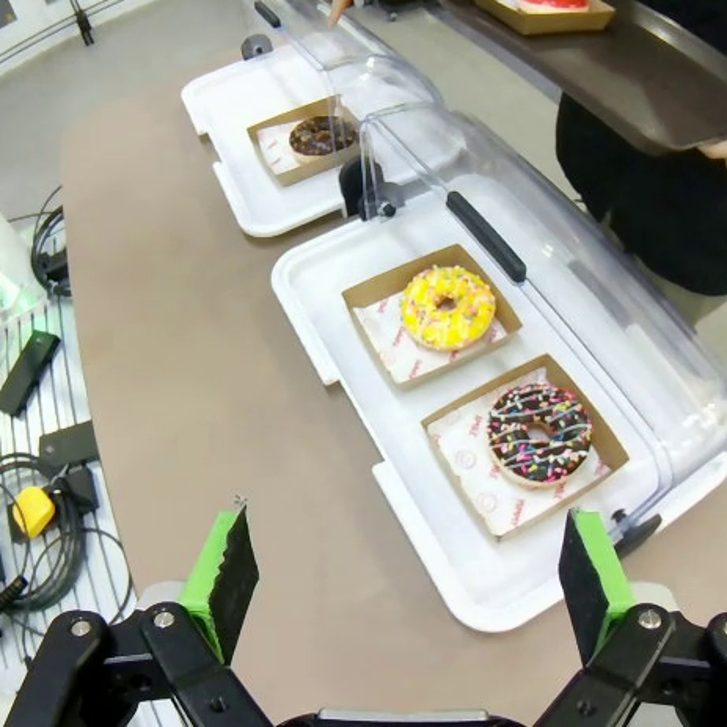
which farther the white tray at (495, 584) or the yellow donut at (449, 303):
the yellow donut
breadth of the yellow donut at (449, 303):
9 centimetres
